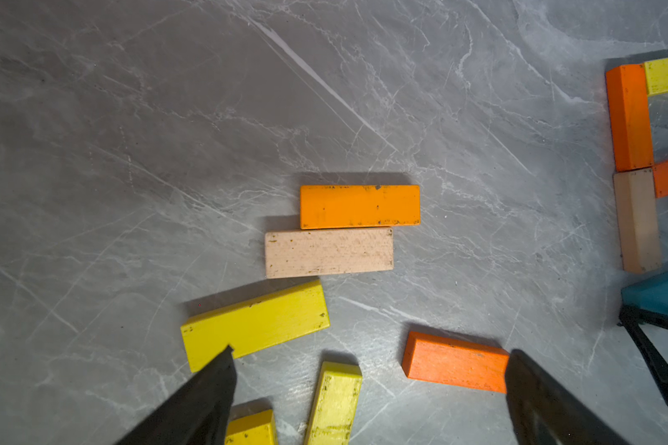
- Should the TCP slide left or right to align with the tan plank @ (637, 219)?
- Right.
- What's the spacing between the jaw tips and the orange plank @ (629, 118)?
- 31.2 cm.
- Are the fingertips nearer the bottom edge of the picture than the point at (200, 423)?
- No.
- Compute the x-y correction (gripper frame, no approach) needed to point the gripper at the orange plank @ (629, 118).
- Right by 23.5 cm and up by 4.1 cm.
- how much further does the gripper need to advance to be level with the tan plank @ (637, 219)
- 16.3 cm.
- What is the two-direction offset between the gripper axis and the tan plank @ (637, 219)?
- Right by 24.4 cm and down by 3.7 cm.
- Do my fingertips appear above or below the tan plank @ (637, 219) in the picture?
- Below.
